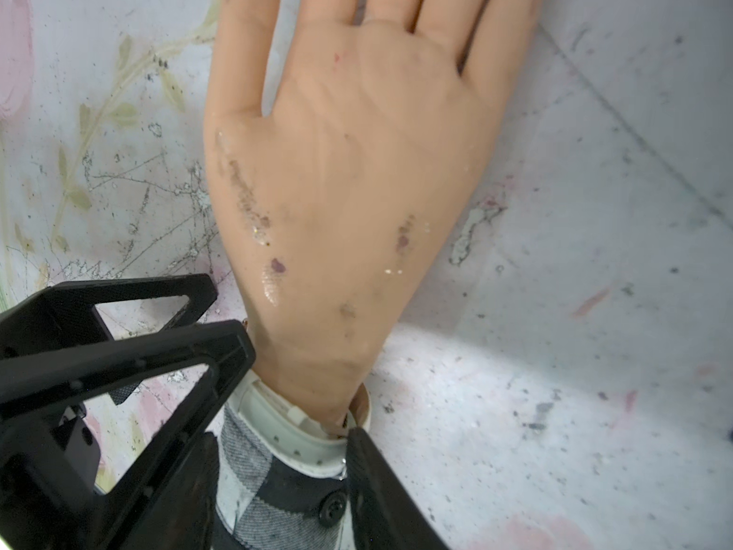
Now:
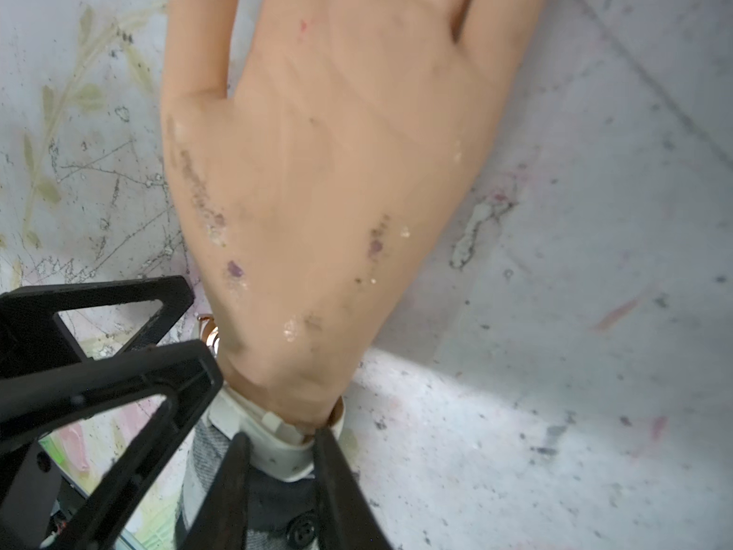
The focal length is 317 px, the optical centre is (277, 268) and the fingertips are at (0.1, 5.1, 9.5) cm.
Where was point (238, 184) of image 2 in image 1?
[283, 190]
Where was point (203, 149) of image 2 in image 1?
[249, 160]
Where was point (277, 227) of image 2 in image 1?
[316, 228]
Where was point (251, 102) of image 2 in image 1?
[291, 120]
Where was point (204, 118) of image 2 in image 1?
[250, 133]
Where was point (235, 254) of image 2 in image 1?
[278, 252]
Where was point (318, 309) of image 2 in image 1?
[352, 297]
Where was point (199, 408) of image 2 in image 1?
[236, 377]
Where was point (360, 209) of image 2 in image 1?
[388, 210]
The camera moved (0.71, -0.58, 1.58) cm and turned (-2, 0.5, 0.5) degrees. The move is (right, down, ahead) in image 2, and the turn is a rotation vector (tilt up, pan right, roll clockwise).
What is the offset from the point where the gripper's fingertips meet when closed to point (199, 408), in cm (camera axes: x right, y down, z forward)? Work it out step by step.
Match in image 1: (236, 377)
Lens distortion: small
Without the rotation = (236, 377) rotated by (2, -0.5, -0.5) degrees = (235, 365)
Shift in y = 365 - 408 = -43 px
Pixels from centre = 365 - 268 = 97 px
Depth = (focal length * move down - pixels from centre * move ahead) / shift = (317 * (-0.58) - 97 * 1.58) / (-43) = (-183.86 - 153.26) / (-43) = -337.12 / (-43) = 7.8 cm
Right of the camera: about -1.9 cm
Down from the camera: about 3.2 cm
Offset = (right, down, depth) - fingertips = (-1.9, 3.2, 7.8) - (0.1, 5.1, 9.5) = (-2.0, -1.9, -1.7) cm
Between the fingers? no
